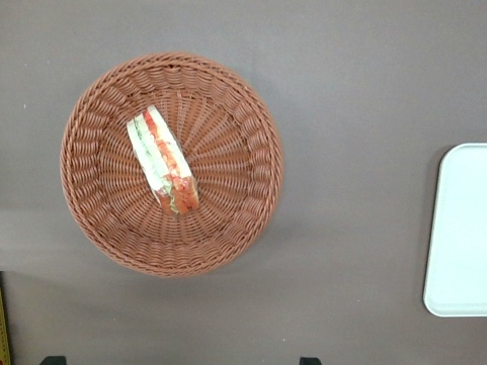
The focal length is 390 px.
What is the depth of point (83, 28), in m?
0.530
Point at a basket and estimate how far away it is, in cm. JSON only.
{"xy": [234, 207], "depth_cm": 56.9}
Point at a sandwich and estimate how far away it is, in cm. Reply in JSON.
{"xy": [162, 161], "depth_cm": 46.4}
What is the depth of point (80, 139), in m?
0.521
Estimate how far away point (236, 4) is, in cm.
52.1
